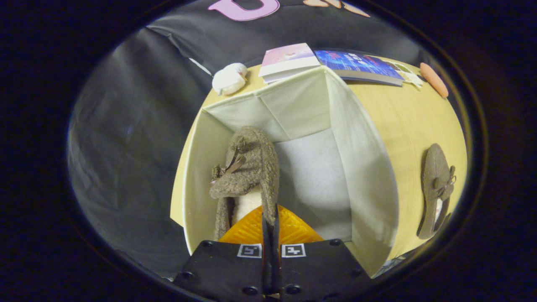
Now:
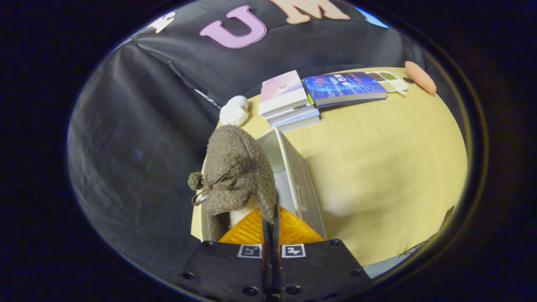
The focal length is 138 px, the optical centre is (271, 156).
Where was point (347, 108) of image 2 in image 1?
[361, 85]
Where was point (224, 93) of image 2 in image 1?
[221, 62]
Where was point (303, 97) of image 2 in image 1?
[315, 63]
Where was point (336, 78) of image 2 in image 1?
[351, 56]
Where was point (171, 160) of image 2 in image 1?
[154, 132]
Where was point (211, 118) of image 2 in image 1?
[203, 85]
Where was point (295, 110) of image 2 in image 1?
hidden
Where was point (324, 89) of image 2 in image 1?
[339, 62]
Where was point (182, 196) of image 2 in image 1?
[162, 172]
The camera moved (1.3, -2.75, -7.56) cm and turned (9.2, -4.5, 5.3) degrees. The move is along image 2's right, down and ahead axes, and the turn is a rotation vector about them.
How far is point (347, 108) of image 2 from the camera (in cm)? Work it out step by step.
In image 1: (361, 85)
Lens distortion: too large to triangulate
Depth: about 36.0 cm
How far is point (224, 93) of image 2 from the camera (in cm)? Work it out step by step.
In image 1: (221, 62)
Lens distortion: too large to triangulate
Depth: about 77.1 cm
